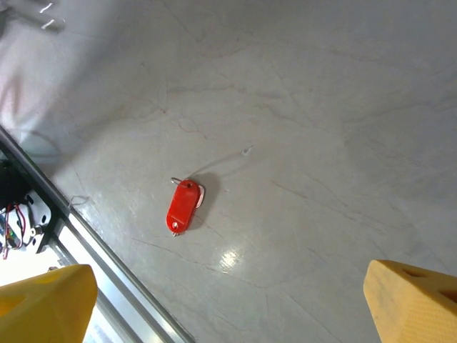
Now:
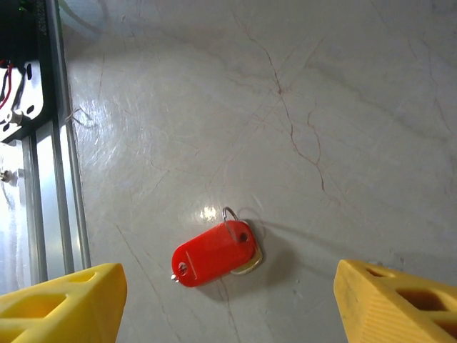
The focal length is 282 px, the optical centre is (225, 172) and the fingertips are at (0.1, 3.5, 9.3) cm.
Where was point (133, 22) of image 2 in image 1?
[75, 131]
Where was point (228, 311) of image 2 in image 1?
[207, 226]
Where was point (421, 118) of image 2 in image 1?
[220, 83]
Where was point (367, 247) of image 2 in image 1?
[237, 147]
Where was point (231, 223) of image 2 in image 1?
[180, 184]
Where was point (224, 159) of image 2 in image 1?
[161, 160]
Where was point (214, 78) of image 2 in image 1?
[133, 127]
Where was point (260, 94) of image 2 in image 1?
[157, 119]
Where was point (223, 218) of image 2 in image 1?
[175, 184]
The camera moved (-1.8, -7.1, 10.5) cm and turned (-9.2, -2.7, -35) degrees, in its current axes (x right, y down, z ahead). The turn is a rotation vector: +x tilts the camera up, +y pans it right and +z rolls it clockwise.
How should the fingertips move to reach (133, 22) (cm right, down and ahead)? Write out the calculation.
In image 1: (75, 131)
Lens distortion: small
Corrected for the turn = (75, 131) rotated by (9.2, 2.7, 35) degrees = (148, 8)
Parallax in x = 148 - 133 = 15 px
Pixels from centre = 148 - 225 = -77 px
Depth = (focal length × move right - pixels from centre × move ahead) / parallax = (282 × (-1.8) - (-77) × 10.5) / 15 = (-507.6 - (-808.5)) / 15 = 300.9 / 15 = 20.1 cm
Right of the camera ≈ -6.6 cm
Down from the camera ≈ -10.9 cm
Offset = (right, down, depth) - fingertips = (-6.6, -10.9, 20.1) - (0.1, 3.5, 9.3) = (-6.7, -14.4, 10.8) cm
Is that point where the fingertips would close? no
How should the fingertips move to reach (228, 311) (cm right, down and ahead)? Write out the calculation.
In image 1: (207, 226)
Lens distortion: small
Corrected for the turn = (207, 226) rotated by (9.2, 2.7, 35) degrees = (206, 167)
Parallax in y = 167 - 311 = -144 px
Pixels from centre = 167 - 172 = -5 px
Depth = (focal length × move down - pixels from centre × move ahead) / parallax = (282 × (-7.1) - (-5) × 10.5) / (-144) = (-2002.2 - (-52.5)) / (-144) = -1949.7 / (-144) = 13.5 cm
Right of the camera = (x - centre x) × depth / focal length = (228 - 225) × 13.5 / 282 = 0.1 cm
Down from the camera = (y - centre y) × depth / focal length = (311 - 172) × 13.5 / 282 = 6.7 cm
Offset = (right, down, depth) - fingertips = (0.1, 6.7, 13.5) - (0.1, 3.5, 9.3) = (0.0, 3.2, 4.2) cm
Is that point where the fingertips would close? no
